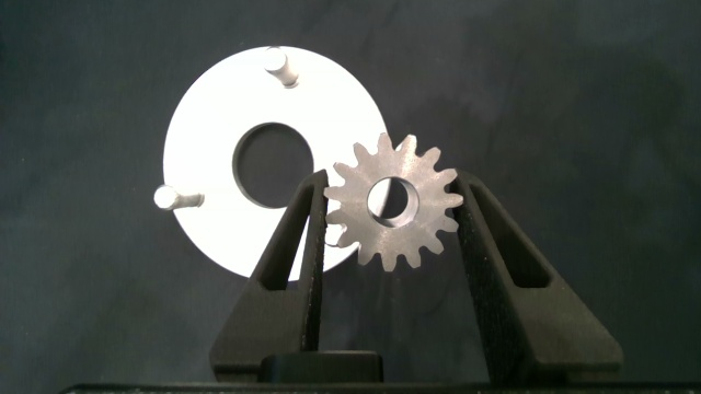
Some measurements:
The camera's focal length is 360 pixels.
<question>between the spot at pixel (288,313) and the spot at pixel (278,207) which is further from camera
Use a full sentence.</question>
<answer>When the spot at pixel (288,313) and the spot at pixel (278,207) are compared by camera distance, the farther is the spot at pixel (278,207).</answer>
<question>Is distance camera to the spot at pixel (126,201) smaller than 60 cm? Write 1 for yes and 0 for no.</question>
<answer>1</answer>
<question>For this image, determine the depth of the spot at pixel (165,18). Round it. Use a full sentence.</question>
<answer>The camera sees the spot at pixel (165,18) at a depth of 22 cm.</answer>
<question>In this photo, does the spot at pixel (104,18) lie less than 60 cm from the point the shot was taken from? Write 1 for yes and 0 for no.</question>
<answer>1</answer>
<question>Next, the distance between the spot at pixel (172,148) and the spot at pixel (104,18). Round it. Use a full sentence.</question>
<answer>In the real scene, the spot at pixel (172,148) and the spot at pixel (104,18) are separated by 10 cm, point to point.</answer>
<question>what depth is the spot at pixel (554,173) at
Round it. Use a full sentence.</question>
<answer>The picture puts the spot at pixel (554,173) at a depth of 20 cm.</answer>
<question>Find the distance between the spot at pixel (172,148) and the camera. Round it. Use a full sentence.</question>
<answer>Measured from the camera, the spot at pixel (172,148) is 22 cm away.</answer>
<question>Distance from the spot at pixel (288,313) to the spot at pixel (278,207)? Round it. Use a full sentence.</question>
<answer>A straight line from the spot at pixel (278,207) to the spot at pixel (288,313) would be 15 cm long.</answer>
